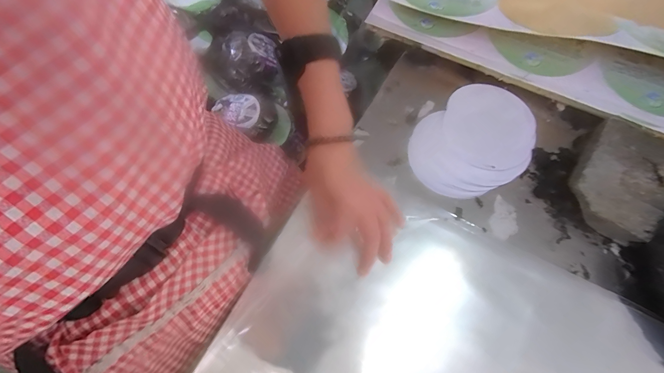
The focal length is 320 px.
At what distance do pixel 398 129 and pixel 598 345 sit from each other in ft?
1.07

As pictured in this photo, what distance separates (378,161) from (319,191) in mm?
129

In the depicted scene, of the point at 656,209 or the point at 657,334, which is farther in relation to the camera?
the point at 656,209

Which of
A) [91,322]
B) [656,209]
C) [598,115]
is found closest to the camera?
[91,322]

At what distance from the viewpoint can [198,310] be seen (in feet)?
0.98

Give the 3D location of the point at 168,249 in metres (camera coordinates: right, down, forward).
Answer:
(-0.140, 0.054, 0.277)

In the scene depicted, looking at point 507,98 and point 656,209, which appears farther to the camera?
point 507,98

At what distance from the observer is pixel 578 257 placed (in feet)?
1.24

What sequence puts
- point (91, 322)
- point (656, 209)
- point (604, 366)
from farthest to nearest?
point (656, 209), point (604, 366), point (91, 322)

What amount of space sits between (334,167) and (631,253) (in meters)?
0.36

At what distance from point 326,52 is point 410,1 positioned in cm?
23.2

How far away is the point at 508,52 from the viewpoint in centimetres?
46.0

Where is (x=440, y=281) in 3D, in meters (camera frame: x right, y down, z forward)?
(0.129, 0.113, 0.384)

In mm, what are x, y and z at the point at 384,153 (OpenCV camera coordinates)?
(70, -44, 430)

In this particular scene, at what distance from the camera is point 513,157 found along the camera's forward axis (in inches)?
16.68

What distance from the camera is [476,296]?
37.0 cm

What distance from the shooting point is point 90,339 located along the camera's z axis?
254mm

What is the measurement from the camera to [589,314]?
34.2 cm

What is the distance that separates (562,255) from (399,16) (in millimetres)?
387

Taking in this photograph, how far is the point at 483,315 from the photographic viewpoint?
0.36m

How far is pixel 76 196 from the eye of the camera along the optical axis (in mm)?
153

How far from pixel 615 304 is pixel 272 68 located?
2.510 feet

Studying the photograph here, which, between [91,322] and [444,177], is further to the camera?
[444,177]
